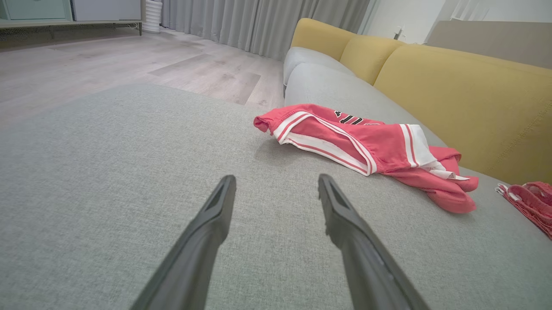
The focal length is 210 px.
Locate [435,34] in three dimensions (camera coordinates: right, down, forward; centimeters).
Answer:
(117.2, -95.7, 148.7)

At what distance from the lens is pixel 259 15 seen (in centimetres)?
316.8

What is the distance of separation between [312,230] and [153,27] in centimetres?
344.6

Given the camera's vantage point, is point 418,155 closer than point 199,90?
Yes

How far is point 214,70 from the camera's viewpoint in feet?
6.443

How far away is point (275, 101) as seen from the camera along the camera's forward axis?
5.569 ft

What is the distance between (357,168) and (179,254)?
0.954 feet

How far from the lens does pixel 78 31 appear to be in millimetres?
1916

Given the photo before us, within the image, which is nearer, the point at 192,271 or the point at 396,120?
the point at 192,271

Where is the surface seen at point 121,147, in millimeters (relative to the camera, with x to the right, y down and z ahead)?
(-176, -19, 236)

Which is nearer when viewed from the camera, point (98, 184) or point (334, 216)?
point (334, 216)

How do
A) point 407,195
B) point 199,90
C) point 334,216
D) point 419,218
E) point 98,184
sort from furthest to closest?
point 199,90 > point 407,195 > point 419,218 > point 98,184 > point 334,216

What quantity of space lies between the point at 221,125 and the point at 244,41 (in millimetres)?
3613

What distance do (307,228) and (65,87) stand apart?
144.5 centimetres

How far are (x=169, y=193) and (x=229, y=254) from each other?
0.277 ft

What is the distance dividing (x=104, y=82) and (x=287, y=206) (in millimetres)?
1474

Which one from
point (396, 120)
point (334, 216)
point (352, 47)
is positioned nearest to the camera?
point (334, 216)

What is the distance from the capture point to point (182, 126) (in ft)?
0.990

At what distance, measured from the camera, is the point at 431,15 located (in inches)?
61.69

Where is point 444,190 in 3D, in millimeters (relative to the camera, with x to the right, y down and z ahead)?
(235, 37, 288)

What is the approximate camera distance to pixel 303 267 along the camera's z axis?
0.588 feet

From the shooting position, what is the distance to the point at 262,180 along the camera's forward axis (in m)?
0.247

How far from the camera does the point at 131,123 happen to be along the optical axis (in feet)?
0.921
